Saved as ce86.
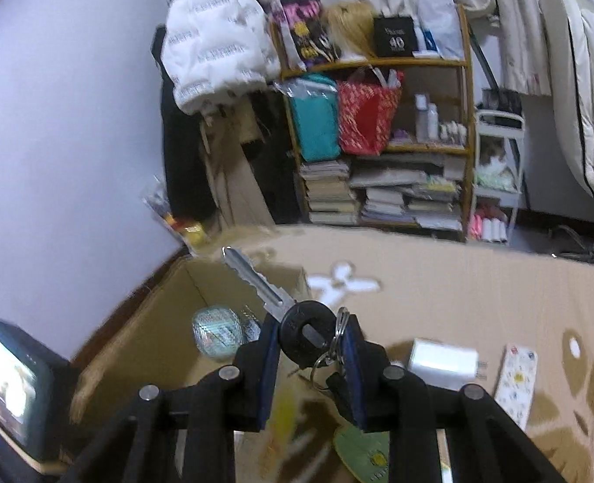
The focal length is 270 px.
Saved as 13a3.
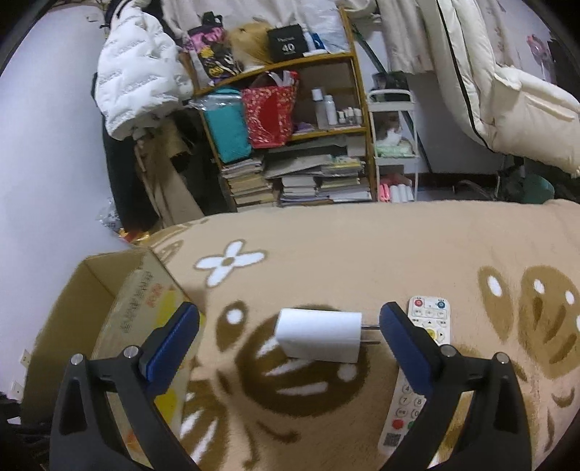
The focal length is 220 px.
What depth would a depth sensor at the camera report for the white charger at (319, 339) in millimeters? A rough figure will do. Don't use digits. One hundred forty-seven millimetres
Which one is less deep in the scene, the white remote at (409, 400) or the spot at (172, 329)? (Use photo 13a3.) The spot at (172, 329)
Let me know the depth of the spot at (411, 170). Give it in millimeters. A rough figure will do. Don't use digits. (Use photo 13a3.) One thousand twenty millimetres
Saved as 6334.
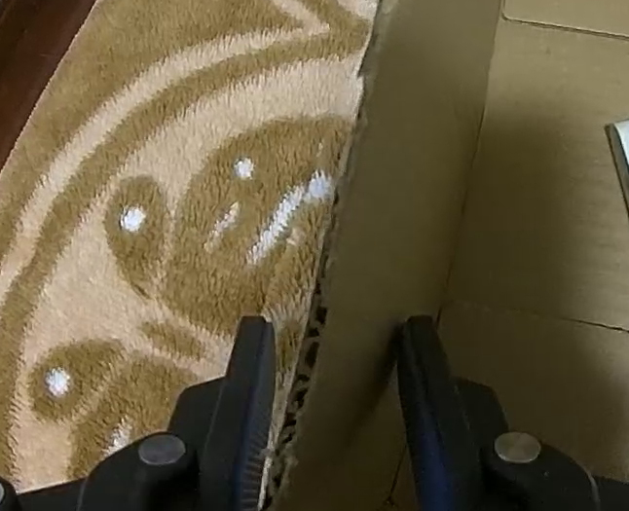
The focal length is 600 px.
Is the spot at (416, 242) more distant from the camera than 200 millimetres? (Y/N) N
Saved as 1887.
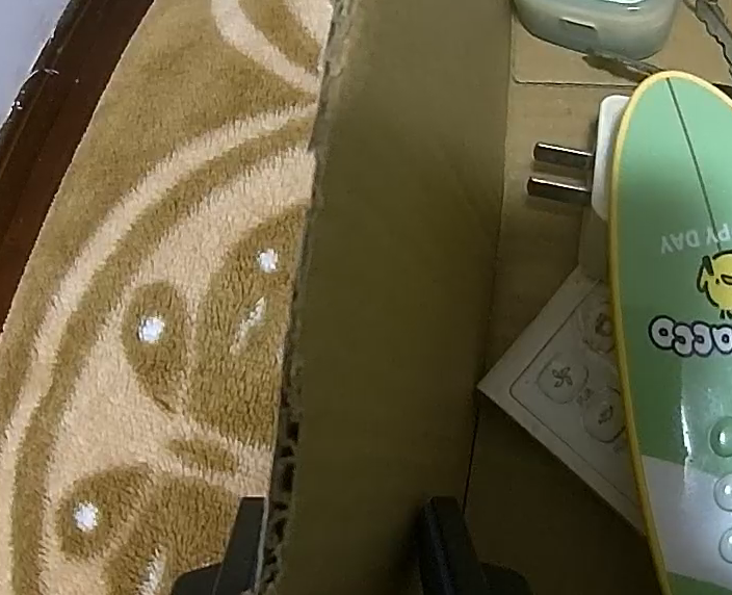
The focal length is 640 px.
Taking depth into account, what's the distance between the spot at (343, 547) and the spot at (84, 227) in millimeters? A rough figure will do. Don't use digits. Two hundred twenty-nine millimetres
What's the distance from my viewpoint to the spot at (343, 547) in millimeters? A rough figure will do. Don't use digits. Eighty-seven millimetres
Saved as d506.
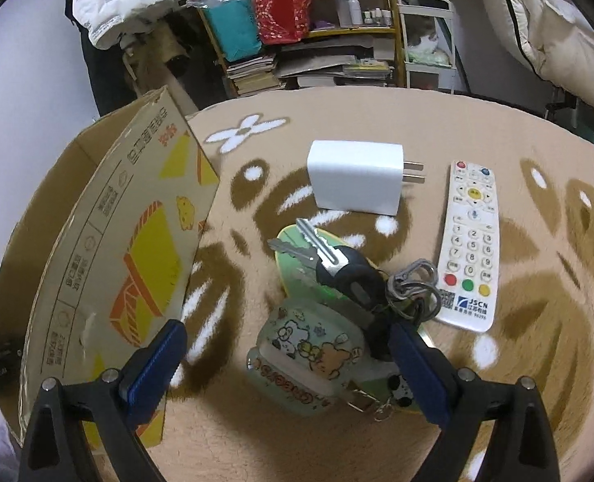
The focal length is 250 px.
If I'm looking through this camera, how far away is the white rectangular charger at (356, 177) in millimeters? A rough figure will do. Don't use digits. One hundred fifty-five millimetres
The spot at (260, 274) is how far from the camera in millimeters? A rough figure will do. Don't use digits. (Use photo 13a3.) Two hundred seventy millimetres
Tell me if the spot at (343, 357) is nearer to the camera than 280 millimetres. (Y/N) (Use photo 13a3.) Y
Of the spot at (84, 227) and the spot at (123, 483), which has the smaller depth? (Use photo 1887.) The spot at (123, 483)
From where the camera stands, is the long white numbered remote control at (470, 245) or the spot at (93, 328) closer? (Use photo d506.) The spot at (93, 328)
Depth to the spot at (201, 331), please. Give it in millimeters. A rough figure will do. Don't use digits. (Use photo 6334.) Two hundred fifteen millimetres
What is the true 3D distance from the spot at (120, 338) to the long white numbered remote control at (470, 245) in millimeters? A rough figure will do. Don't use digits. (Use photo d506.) Two hundred fifteen millimetres
